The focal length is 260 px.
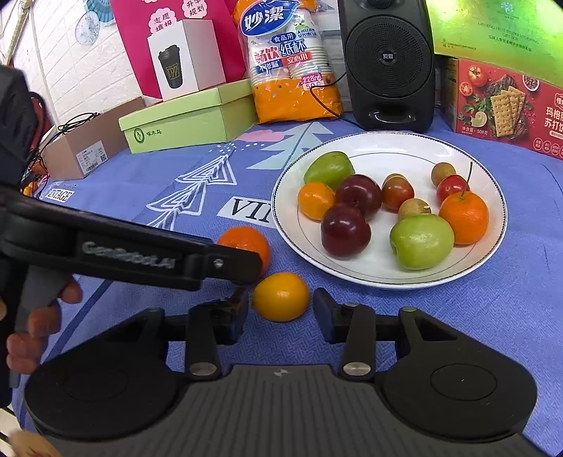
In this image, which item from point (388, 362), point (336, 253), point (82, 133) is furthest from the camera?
point (82, 133)

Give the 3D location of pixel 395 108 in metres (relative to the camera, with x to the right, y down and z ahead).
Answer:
(0.155, -0.164, 0.307)

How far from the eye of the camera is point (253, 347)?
5.56 inches

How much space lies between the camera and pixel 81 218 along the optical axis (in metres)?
0.066

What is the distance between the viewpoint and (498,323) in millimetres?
112

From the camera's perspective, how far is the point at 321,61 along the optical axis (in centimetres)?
34.5

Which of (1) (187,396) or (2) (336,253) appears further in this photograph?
(2) (336,253)

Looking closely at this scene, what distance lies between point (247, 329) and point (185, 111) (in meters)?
0.364

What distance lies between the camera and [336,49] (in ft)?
1.245

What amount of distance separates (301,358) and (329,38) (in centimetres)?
47.2

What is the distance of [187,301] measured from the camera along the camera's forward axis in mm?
174

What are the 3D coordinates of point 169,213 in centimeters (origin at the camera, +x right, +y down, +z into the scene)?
(-12.2, -1.6, 26.5)

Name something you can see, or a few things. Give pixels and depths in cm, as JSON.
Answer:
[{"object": "smaller yellow-orange fruit", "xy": [280, 297], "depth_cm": 12.8}, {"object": "white plate", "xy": [387, 150], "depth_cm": 26.2}, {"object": "orange", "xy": [246, 241], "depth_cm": 17.6}]

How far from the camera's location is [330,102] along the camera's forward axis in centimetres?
36.9

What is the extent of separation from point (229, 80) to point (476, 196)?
489mm

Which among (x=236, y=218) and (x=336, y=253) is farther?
(x=236, y=218)

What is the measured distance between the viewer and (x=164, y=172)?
0.356 metres

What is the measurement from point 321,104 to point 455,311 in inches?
13.45
